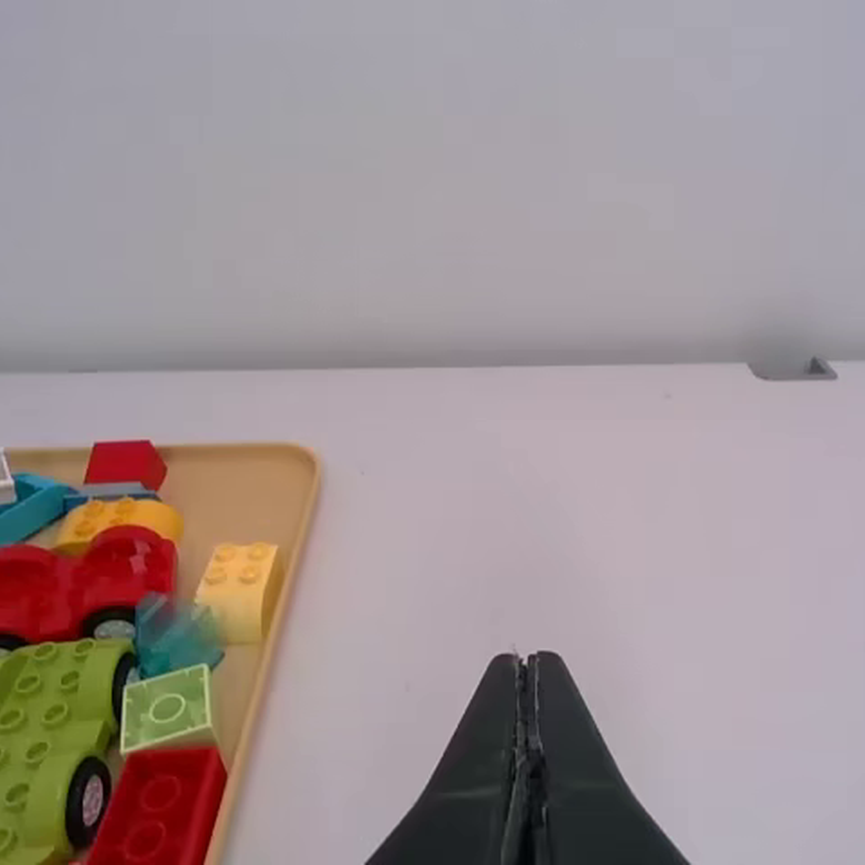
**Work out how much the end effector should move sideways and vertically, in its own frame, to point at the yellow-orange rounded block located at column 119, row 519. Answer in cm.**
left: 20.9 cm, then down: 12.7 cm

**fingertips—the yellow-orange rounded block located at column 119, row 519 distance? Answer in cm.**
34.3 cm

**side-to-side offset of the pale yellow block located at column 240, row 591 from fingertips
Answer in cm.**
left: 13.1 cm

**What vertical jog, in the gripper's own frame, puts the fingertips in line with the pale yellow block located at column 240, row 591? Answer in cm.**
down: 13.7 cm

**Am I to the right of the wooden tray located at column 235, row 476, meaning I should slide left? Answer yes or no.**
yes

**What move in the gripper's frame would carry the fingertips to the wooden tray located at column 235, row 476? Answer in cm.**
left: 17.6 cm, then down: 14.0 cm, then forward: 31.2 cm

